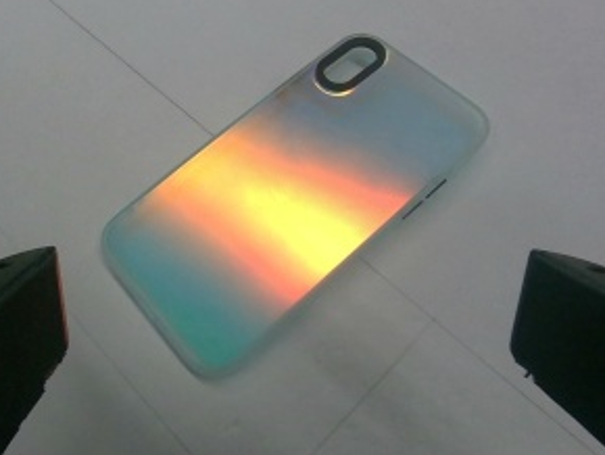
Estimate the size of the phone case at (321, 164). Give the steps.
True size ≈ 15.6 cm
Opposite edges: (147, 316), (427, 72)
Size in the image = √((427 - 147)² + (316 - 72)²) = 371 px
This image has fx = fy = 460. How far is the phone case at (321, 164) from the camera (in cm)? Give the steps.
Depth = focal length · true size / size in the image = 460 · 15.6 / 371 = 19.3 cm
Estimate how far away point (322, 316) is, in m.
0.17
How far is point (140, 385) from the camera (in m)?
0.16
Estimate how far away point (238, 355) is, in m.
0.16
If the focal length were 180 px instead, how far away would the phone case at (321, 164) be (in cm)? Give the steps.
Depth = focal length · true size / size in the image = 180 · 15.6 / 371 = 7.6 cm
